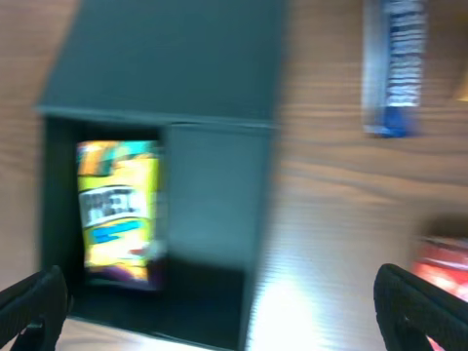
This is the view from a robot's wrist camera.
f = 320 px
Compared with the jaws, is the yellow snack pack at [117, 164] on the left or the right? left
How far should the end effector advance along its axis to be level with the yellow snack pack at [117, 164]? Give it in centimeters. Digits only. 21.1
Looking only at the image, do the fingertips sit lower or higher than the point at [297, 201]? lower
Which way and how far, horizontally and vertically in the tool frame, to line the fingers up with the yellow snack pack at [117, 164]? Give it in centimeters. 9.7 to the left; 4.8 down
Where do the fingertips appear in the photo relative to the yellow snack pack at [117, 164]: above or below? below
